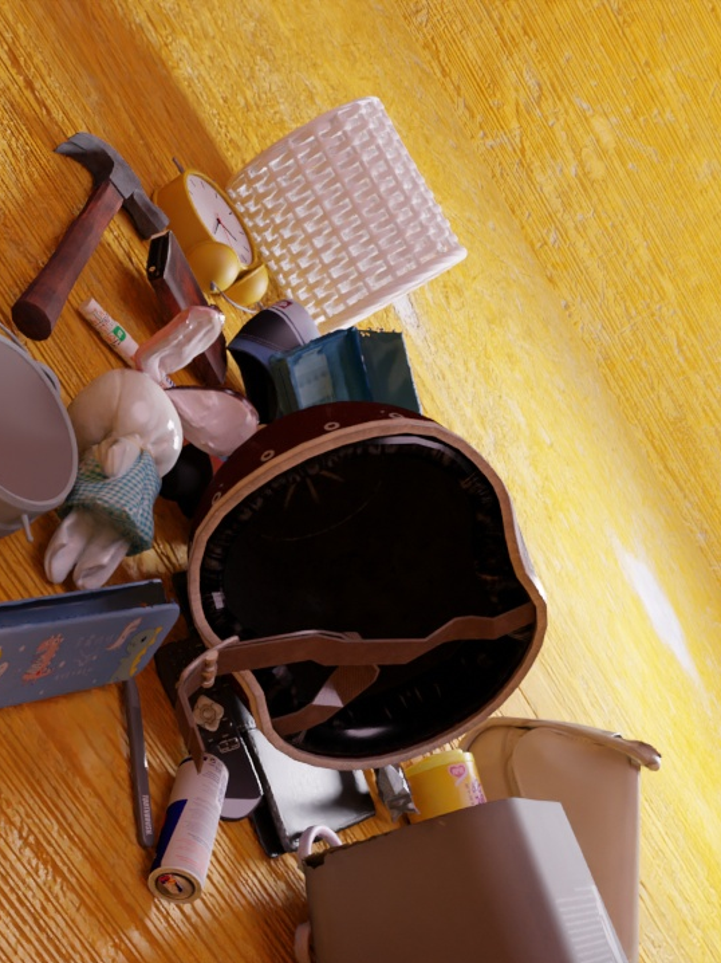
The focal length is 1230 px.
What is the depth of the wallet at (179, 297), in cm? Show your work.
Endpoints: (151, 237), (223, 386)
Actual size ≈ 13.9 cm
Size in the image = sqrt((223 - 151)^2 + (386 - 237)^2) = 165 px
Distance from the camera = focal length * actual size / size in the image = 1230 * 13.9 / 165 = 103.6 cm
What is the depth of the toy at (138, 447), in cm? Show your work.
Endpoints: (215, 309), (50, 581)
Actual size ≈ 21.1 cm
Size in the image = sqrt((215 - 50)^2 + (581 - 309)^2) = 318 px
Distance from the camera = focal length * actual size / size in the image = 1230 * 21.1 / 318 = 81.6 cm
